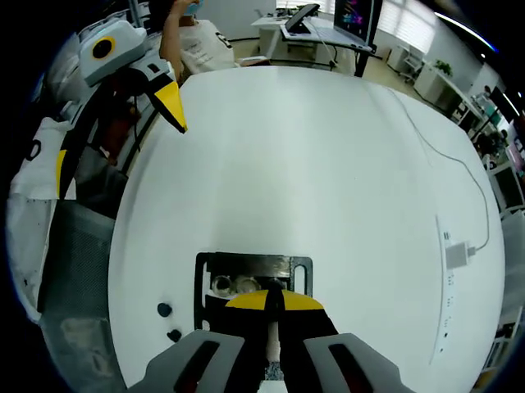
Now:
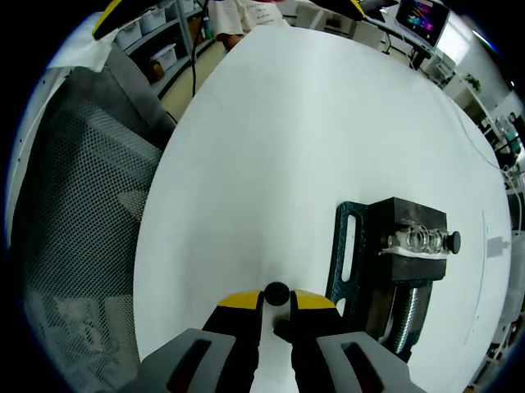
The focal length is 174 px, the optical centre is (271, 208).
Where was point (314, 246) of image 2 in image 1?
[184, 283]
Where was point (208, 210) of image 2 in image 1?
[135, 260]
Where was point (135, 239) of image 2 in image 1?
[109, 276]
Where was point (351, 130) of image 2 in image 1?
[221, 187]
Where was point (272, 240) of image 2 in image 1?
[163, 278]
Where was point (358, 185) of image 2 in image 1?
[216, 237]
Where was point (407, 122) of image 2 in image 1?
[300, 151]
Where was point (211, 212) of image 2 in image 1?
[136, 261]
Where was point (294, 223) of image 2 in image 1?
[172, 268]
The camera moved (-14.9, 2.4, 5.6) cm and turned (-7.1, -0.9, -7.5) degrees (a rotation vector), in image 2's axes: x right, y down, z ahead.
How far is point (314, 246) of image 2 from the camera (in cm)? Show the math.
In image 1: (184, 283)
Lens distortion: too large to triangulate
Depth ≈ 13.6 cm
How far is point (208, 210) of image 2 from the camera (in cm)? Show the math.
In image 1: (135, 260)
Lens distortion: too large to triangulate
Depth ≈ 14.2 cm
